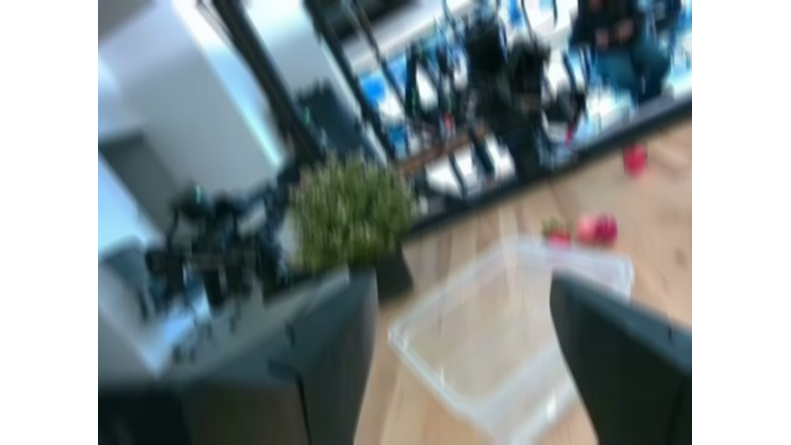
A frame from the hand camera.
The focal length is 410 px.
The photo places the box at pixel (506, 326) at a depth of 41.0 cm.
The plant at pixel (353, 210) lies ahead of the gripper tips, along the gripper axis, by 38.0 cm.
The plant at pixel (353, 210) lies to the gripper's left.
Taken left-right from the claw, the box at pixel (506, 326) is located 6.0 cm right.
